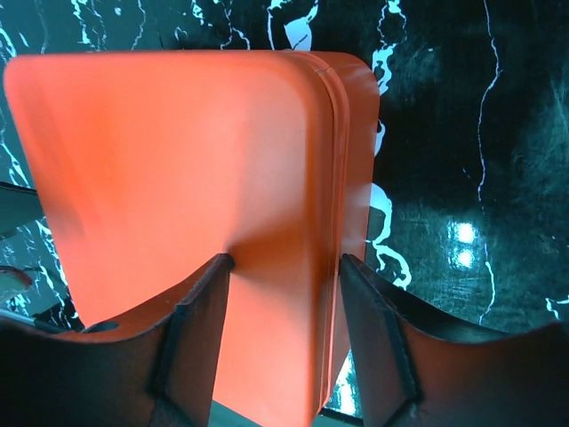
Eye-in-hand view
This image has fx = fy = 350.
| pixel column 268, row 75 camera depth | 10.9 cm |
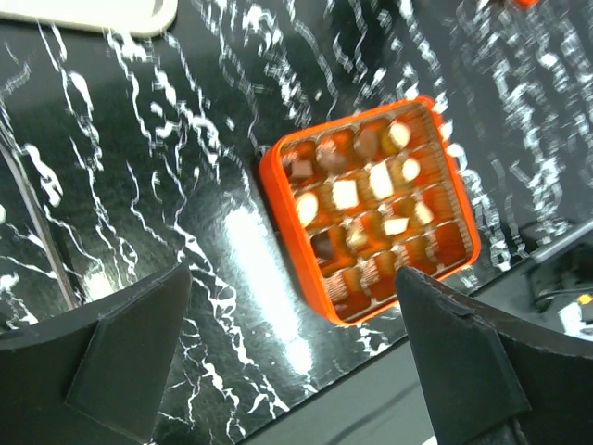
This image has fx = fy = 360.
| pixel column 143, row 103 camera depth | 33.2 cm |
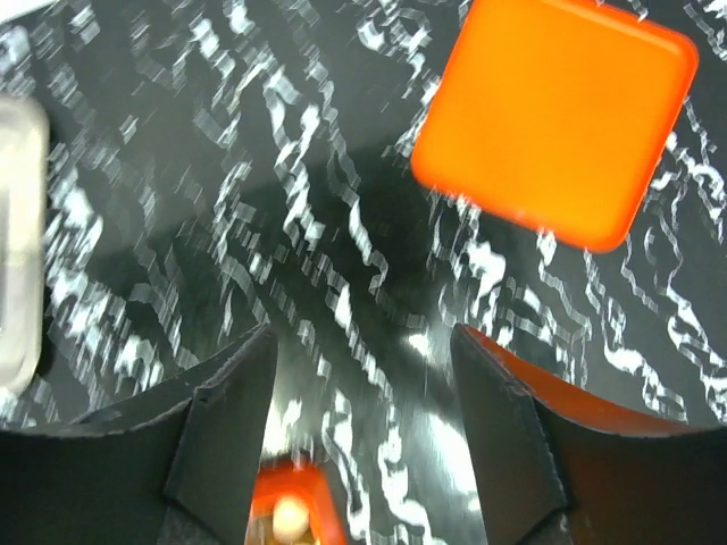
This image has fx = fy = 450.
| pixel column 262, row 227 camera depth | 38.1 cm |
